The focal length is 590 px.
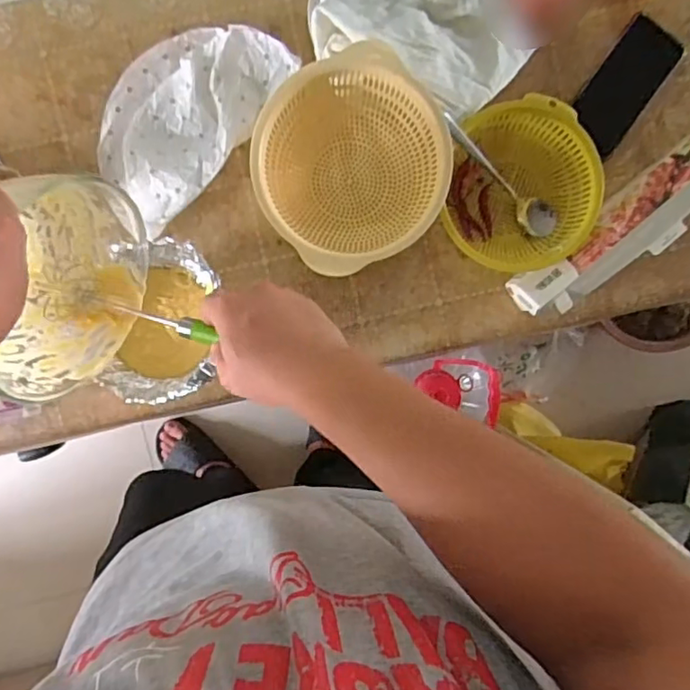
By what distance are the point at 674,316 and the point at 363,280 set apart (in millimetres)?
679

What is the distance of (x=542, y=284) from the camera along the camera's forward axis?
2.276 ft

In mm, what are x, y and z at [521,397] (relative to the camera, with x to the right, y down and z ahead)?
(367, 110, 1220)

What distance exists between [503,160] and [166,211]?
0.42 metres

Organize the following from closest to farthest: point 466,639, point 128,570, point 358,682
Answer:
1. point 358,682
2. point 466,639
3. point 128,570

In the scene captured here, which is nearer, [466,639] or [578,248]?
[466,639]

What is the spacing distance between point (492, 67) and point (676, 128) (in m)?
0.25

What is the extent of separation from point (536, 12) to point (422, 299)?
0.35 m

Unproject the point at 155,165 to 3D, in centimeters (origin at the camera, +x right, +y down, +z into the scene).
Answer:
(-22.3, -20.9, 70.3)

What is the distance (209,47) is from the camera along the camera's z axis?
0.71 meters

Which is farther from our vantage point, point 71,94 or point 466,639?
point 71,94

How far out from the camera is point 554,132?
0.70m

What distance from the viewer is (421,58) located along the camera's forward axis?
67.7cm

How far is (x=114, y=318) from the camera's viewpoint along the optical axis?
1.974 ft

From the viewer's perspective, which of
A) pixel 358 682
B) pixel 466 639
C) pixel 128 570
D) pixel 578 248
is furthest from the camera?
pixel 578 248

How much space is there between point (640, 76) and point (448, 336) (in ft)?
1.26

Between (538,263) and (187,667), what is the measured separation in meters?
0.61

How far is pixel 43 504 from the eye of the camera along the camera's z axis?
1.75 metres

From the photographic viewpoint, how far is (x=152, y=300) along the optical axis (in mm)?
687

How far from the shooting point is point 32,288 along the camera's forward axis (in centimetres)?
57.6

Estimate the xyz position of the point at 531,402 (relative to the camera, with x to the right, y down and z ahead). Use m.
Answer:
(0.385, 0.121, 1.213)

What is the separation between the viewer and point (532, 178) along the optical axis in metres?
0.74

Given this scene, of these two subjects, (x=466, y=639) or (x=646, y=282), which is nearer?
(x=466, y=639)
